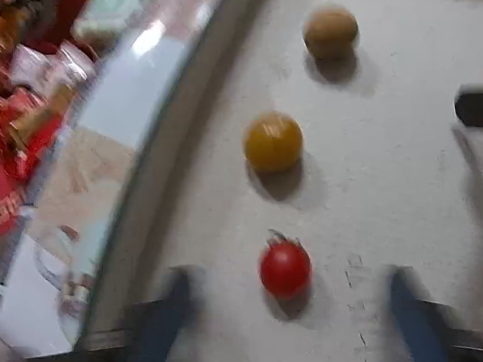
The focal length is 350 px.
**Is the yellow tomato near (272, 143) wider than what fits between fingers that open to 1.5 inches? (yes/no)**
No

**To get the red cherry tomato near (284, 267) onto the yellow tomato near (272, 143), is the required image direction down or up?**
Up

**is a 1.7 inches opening between the fingers wide enough for the red cherry tomato near (284, 267)? (yes/no)**
Yes

